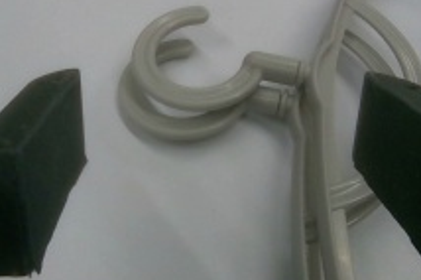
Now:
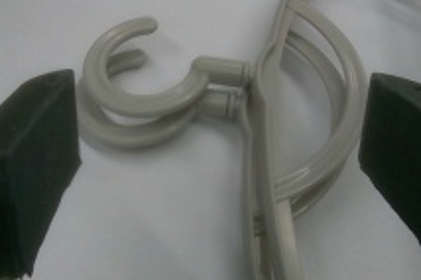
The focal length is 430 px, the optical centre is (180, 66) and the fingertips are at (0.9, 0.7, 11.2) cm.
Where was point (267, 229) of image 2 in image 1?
[319, 236]
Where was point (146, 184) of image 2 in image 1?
[191, 179]
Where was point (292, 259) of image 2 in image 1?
[346, 271]
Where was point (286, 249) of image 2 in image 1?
[340, 260]
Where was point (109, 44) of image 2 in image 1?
[159, 31]
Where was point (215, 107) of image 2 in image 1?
[266, 105]
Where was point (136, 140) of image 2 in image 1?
[183, 133]
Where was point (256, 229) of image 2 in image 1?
[307, 236]
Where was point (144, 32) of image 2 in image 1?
[195, 22]
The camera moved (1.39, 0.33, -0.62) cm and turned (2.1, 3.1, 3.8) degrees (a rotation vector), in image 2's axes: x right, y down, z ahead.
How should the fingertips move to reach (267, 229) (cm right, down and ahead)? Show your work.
In image 1: (319, 236)
Lens distortion: small
Corrected for the turn = (319, 236) rotated by (-2.1, -3.1, -3.8) degrees = (307, 243)
Parallax in x = 307 - 267 = 40 px
Pixels from centre = 307 - 180 = 127 px
Depth = (focal length · move right - pixels from centre · move ahead) / parallax = (430 · 1.39 - 127 · (-0.62)) / 40 = (597.7 - (-78.74)) / 40 = 676.44 / 40 = 16.9 cm
Right of the camera = (x - centre x) · depth / focal length = (267 - 180) · 16.9 / 430 = 3.4 cm
Down from the camera = (y - centre y) · depth / focal length = (229 - 66) · 16.9 / 430 = 6.4 cm
Offset = (right, down, depth) - fingertips = (3.4, 6.4, 16.9) - (0.9, 0.7, 11.2) = (2.5, 5.7, 5.7) cm
Would closing now pinch that exact spot? no
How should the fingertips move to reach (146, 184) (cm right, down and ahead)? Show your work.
In image 1: (191, 179)
Lens distortion: small
Corrected for the turn = (191, 179) rotated by (-2.1, -3.1, -3.8) degrees = (176, 196)
Parallax in x = 176 - 146 = 30 px
Pixels from centre = 176 - 180 = -4 px
Depth = (focal length · move right - pixels from centre · move ahead) / parallax = (430 · 1.39 - (-4) · (-0.62)) / 30 = (597.7 - 2.48) / 30 = 595.22 / 30 = 19.8 cm
Right of the camera = (x - centre x) · depth / focal length = (146 - 180) · 19.8 / 430 = -1.6 cm
Down from the camera = (y - centre y) · depth / focal length = (184 - 66) · 19.8 / 430 = 5.4 cm
Offset = (right, down, depth) - fingertips = (-1.6, 5.4, 19.8) - (0.9, 0.7, 11.2) = (-2.5, 4.7, 8.6) cm
Would closing now pinch that exact spot? no
